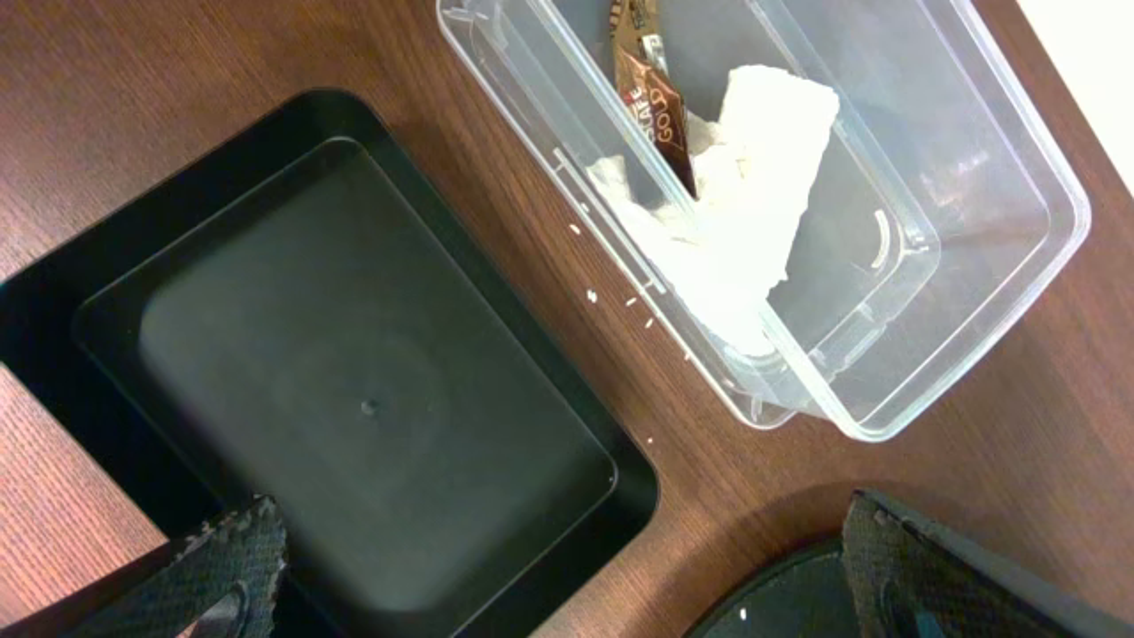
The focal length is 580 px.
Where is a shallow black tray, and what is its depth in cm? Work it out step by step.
Pixel: (273, 339)
Edge pixels: (169, 534), (496, 276)
Span in pixels = √((496 - 169)² + (534 - 276)²) = 417 px
Real span ≈ 19.4 cm
Distance from the camera = focal length · real span / span in pixels = 580 · 19.4 / 417 = 27.0 cm
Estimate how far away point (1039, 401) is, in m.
0.413
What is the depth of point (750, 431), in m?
0.358
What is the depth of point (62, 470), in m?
0.273
